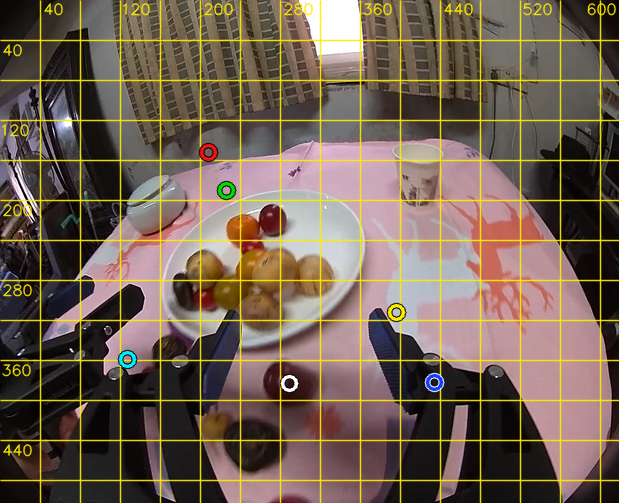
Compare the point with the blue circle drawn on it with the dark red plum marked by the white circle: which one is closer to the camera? the point with the blue circle drawn on it
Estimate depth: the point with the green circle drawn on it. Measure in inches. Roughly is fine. about 18 in
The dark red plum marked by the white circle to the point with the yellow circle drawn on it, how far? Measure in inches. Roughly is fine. about 5 in
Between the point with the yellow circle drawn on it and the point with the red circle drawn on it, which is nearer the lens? the point with the yellow circle drawn on it
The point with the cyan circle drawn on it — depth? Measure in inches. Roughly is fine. about 8 in
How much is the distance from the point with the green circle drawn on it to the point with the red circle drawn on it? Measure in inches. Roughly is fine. about 29 in
